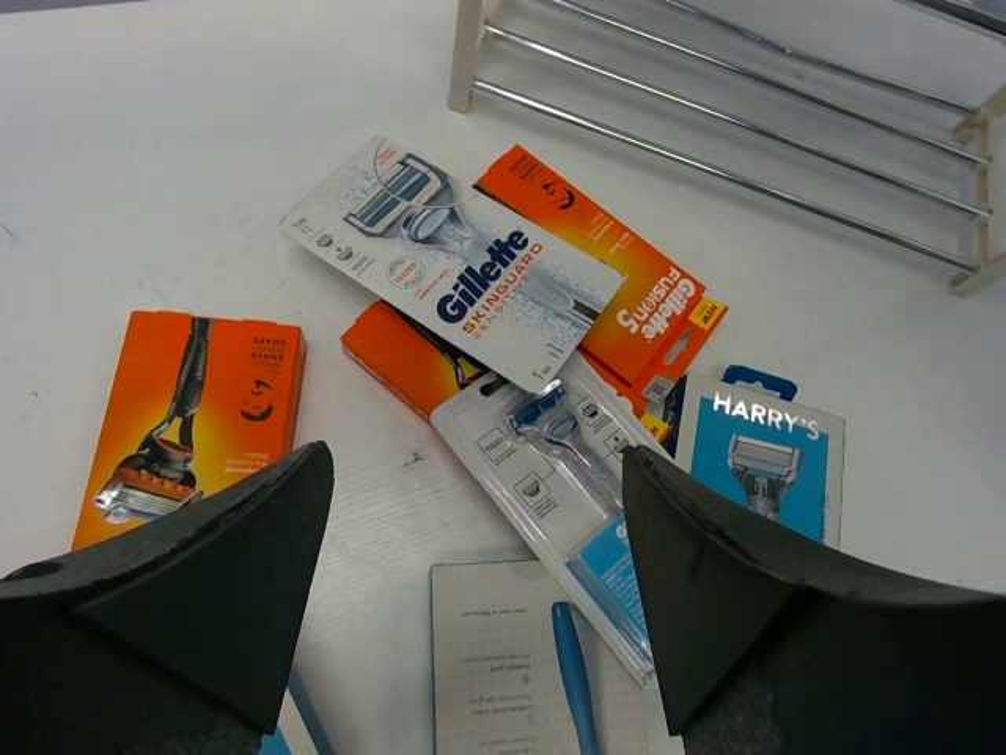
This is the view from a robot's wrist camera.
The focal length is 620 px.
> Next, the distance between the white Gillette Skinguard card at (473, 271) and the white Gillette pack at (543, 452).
Approximately 11.9 cm
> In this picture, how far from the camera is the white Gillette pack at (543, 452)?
Approximately 36.6 cm
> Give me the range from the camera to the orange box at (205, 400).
Approximately 35.6 cm
